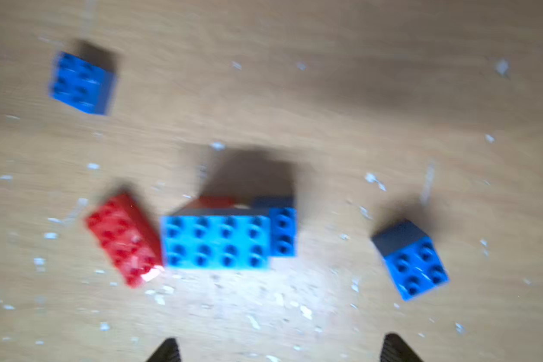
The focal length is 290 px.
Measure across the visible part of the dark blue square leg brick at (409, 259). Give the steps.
Physical span ≈ 3.0 cm
Opposite edges: (388, 270), (433, 247)
Span in pixels = √((433 - 388)² + (270 - 247)²) = 51 px
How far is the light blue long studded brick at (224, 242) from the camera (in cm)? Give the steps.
Physical span ≈ 6.5 cm
Opposite edges: (162, 242), (270, 242)
Span in pixels = 270 - 162 = 108 px
Distance from the camera = focal length × physical span / span in pixels = 290 × 6.5 / 108 = 17.5 cm
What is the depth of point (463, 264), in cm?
22.2
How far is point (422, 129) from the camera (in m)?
0.210
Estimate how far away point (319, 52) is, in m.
0.207
